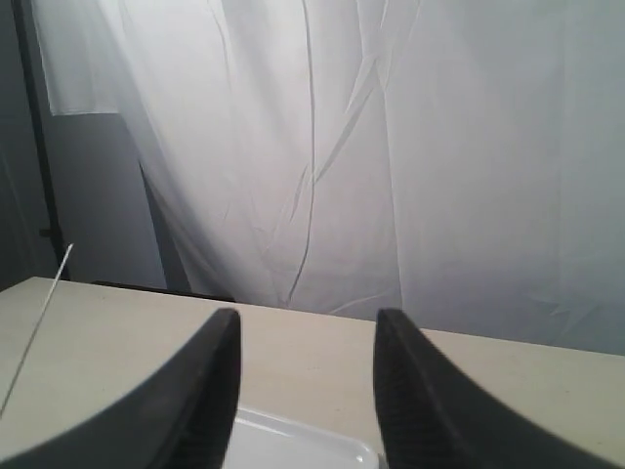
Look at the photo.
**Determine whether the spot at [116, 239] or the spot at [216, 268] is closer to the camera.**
That would be the spot at [216, 268].

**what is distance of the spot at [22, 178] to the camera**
Around 59.4 inches.

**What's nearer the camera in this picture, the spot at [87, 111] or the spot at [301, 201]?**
The spot at [301, 201] is the nearer one.

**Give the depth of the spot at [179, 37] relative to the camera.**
34.2 inches, roughly.

